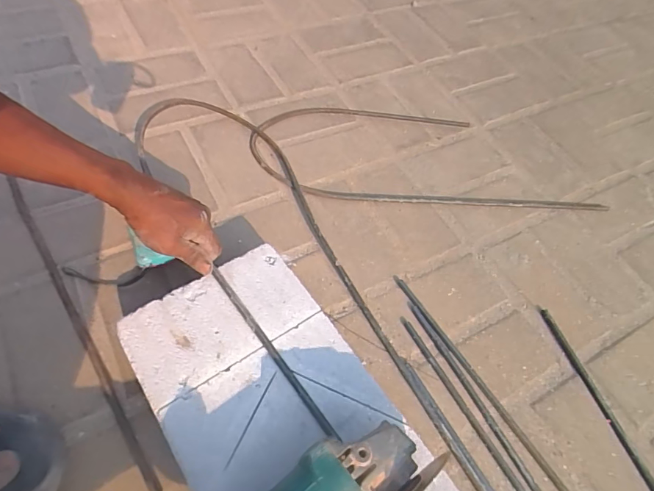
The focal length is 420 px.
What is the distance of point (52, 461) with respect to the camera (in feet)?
1.349

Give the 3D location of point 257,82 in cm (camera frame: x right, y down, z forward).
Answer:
(-13.6, -31.9, 82.0)

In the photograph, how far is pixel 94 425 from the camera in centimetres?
46.6

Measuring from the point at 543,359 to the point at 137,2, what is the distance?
1041 millimetres

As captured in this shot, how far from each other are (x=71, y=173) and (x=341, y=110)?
0.504 m

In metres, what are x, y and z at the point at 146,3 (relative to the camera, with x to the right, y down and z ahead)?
(-0.398, -0.535, 0.924)

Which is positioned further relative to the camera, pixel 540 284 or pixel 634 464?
pixel 540 284

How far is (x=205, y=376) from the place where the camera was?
0.436m

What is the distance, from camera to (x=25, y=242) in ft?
1.875

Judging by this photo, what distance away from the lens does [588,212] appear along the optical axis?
0.700 metres

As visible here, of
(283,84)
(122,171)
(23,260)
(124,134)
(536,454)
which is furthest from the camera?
(283,84)

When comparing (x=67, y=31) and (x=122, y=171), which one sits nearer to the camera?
(x=122, y=171)

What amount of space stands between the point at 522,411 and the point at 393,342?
0.177m

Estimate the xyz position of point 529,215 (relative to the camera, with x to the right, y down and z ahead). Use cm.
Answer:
(33.5, -4.9, 69.3)

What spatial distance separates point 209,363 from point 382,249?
0.311 metres

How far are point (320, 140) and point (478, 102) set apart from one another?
33.1 cm

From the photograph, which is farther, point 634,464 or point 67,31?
point 67,31

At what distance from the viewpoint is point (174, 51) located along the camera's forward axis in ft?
2.794

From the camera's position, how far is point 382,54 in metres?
0.899

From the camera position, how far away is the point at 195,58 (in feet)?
2.774

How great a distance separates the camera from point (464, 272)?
62.9 cm

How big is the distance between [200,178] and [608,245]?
66.2 centimetres

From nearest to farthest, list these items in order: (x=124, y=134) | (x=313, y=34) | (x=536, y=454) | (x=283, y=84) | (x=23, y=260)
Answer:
(x=536, y=454) → (x=23, y=260) → (x=124, y=134) → (x=283, y=84) → (x=313, y=34)
